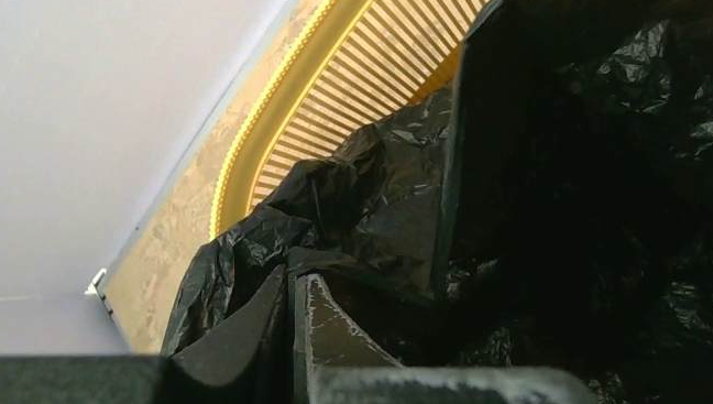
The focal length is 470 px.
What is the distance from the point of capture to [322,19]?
0.208 m

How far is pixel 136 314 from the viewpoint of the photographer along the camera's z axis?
68.0cm

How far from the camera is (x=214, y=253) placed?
146mm

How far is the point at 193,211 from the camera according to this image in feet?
2.122

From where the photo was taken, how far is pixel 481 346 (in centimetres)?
24.2

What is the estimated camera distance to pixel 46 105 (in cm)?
51.1

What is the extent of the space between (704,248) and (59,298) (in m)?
0.806

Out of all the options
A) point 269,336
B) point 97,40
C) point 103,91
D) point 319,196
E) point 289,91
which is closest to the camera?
point 269,336

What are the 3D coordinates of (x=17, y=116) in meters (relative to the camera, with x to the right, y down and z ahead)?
(-0.381, -0.096, 0.498)

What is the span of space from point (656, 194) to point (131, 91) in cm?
56.3

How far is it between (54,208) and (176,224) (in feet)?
0.529

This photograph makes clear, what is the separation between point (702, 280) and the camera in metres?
0.218

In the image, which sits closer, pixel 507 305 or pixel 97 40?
pixel 507 305

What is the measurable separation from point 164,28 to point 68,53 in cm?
11.1

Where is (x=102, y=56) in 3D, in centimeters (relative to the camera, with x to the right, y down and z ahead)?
(-29.3, -16.7, 51.8)

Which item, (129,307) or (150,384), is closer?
(150,384)

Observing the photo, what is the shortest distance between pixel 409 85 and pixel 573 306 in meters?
0.145

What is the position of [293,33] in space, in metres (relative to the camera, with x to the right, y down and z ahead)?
(-0.082, -0.215, 0.594)

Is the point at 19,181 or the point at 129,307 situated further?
the point at 129,307

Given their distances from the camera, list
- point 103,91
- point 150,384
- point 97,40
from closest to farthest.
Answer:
point 150,384
point 97,40
point 103,91

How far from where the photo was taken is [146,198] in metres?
0.698

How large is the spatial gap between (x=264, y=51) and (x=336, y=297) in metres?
0.543

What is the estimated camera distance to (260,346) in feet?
0.277
